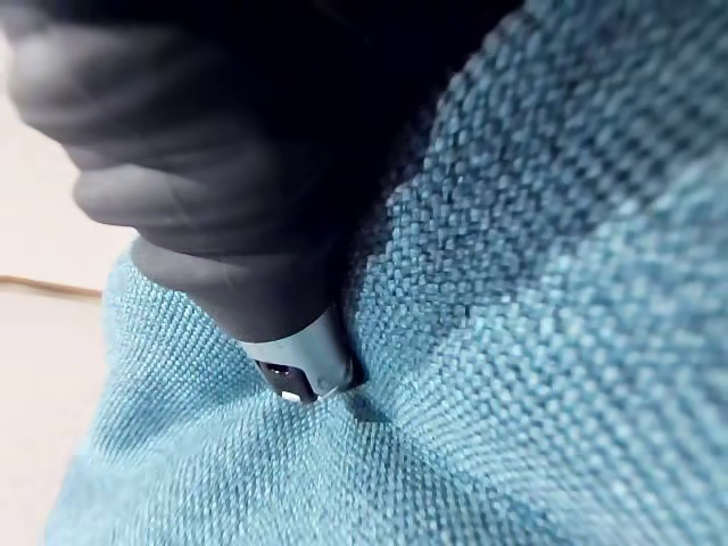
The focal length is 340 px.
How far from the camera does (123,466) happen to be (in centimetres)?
11.2

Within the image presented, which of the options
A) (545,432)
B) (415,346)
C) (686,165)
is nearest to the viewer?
(686,165)

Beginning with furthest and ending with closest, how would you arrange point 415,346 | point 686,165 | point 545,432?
point 415,346
point 545,432
point 686,165

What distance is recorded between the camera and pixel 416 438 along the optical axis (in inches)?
3.07

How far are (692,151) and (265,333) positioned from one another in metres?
0.074

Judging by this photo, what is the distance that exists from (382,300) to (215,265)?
0.115ft

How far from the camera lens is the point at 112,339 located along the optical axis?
11.0 cm

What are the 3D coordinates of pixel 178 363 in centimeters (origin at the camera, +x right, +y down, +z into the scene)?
(-5.3, 2.3, 10.4)

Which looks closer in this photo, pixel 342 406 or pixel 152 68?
pixel 152 68

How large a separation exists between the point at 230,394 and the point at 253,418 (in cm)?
1.3

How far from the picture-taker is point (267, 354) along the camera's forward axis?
8.3 centimetres

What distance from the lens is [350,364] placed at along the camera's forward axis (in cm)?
9.0

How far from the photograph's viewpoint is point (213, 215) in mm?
59

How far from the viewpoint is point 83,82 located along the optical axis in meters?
0.046

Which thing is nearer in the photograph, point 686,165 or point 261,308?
point 686,165

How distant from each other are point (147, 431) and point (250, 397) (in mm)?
38

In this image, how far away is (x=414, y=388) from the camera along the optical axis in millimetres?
74

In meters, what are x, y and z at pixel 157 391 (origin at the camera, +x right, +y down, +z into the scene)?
(-0.062, 0.033, 0.108)

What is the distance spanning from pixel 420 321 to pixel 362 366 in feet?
0.087

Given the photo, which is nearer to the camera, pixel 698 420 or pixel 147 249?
pixel 698 420

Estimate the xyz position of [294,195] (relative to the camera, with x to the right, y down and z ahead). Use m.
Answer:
(-0.009, -0.013, 0.049)

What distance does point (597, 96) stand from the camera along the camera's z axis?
33mm
